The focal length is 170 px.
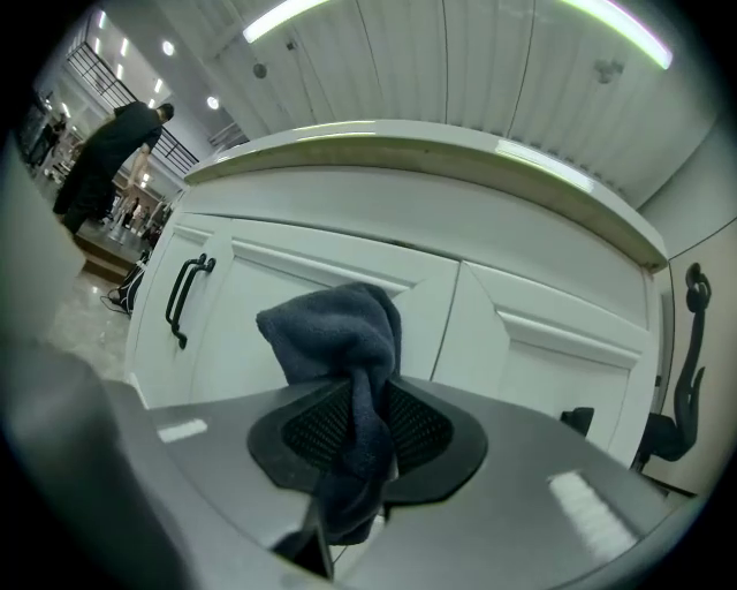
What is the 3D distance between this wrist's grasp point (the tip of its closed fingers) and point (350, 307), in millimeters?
43

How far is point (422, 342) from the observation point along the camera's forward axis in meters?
0.113

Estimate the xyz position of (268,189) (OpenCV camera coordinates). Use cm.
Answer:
(-13.6, -13.5, 19.1)

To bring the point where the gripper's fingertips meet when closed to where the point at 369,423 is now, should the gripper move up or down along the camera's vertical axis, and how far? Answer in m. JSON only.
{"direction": "down", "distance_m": 0.024}

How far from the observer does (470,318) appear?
11.1 cm

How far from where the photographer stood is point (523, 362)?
0.316ft

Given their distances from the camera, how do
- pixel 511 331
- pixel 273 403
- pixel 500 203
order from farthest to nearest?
1. pixel 500 203
2. pixel 511 331
3. pixel 273 403

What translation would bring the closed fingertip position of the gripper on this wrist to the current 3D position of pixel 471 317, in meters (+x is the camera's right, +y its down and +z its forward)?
(0.077, -0.035, 0.004)

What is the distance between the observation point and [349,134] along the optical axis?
146mm

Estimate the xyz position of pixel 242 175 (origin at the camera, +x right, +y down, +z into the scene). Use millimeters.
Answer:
(-220, -197, 223)

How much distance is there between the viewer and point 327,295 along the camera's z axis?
0.361 ft

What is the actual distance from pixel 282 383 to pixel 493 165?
10.57 inches

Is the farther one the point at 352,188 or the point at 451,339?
the point at 352,188

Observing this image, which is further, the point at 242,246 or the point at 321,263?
the point at 242,246

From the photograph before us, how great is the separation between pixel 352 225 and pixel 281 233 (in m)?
0.077

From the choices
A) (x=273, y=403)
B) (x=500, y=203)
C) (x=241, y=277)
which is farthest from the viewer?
(x=241, y=277)

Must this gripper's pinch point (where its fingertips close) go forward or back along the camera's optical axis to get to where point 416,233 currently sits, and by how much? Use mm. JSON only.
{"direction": "forward", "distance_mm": 30}

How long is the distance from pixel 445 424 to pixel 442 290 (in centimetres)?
8.7

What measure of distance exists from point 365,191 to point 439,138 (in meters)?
0.088

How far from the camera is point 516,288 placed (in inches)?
4.26

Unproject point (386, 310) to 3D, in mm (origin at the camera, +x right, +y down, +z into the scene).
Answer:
(10, 13, 115)

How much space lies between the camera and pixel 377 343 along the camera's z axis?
0.097m

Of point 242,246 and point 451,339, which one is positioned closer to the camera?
point 451,339

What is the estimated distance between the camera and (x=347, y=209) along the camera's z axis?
6.13 inches

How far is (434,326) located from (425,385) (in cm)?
4.2

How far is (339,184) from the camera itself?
0.167 m

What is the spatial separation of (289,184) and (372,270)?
0.535ft
